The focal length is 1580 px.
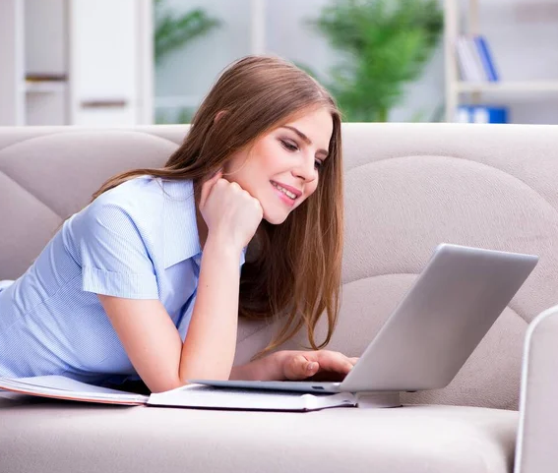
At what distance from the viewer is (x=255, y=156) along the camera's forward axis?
8.32 feet

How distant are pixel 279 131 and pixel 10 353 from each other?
0.56 m

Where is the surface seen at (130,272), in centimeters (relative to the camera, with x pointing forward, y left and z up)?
(225, 21, -5)

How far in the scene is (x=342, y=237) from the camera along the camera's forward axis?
270 centimetres

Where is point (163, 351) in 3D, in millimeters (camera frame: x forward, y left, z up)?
(2219, 162, -162)

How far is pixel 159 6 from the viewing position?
33.9 ft

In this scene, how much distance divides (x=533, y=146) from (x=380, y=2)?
739 centimetres

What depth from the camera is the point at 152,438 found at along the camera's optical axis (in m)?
1.76

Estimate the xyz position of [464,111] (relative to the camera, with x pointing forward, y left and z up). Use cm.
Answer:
(892, -105, 71)

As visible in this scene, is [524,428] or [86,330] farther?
[86,330]

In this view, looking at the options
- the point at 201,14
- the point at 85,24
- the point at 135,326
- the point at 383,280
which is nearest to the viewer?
the point at 135,326

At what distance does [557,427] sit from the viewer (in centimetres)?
161

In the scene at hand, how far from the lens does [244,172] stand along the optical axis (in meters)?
2.55

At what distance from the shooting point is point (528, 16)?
9.50 m

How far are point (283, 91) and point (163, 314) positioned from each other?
0.48 meters

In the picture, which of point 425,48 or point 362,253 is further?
point 425,48

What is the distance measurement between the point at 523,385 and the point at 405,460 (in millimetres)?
155

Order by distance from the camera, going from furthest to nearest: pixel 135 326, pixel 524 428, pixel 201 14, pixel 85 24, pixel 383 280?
pixel 201 14 > pixel 85 24 > pixel 383 280 > pixel 135 326 > pixel 524 428

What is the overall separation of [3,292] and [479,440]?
124 cm

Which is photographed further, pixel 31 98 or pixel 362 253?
pixel 31 98

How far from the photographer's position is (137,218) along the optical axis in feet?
7.64

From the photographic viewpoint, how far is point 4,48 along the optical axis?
8.17 metres

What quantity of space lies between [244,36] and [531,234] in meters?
7.80
